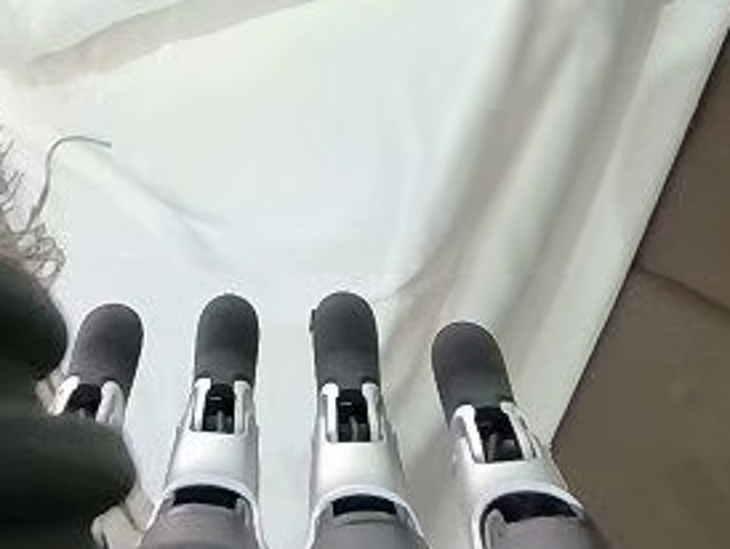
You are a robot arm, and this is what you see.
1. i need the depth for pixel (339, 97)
21.1 in
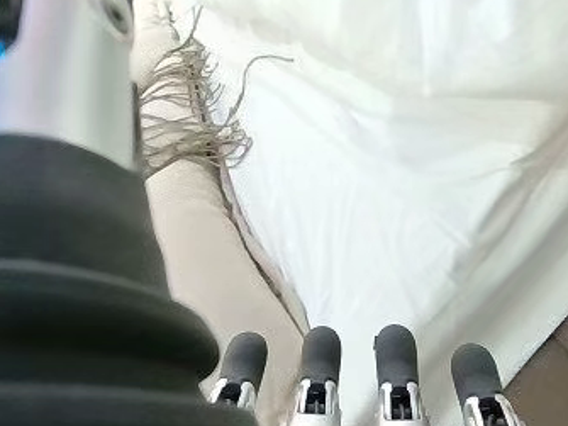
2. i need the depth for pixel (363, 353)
19.9 in
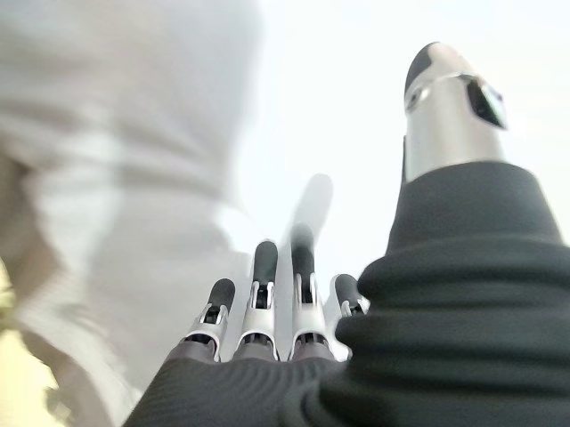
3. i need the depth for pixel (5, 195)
5.2 in
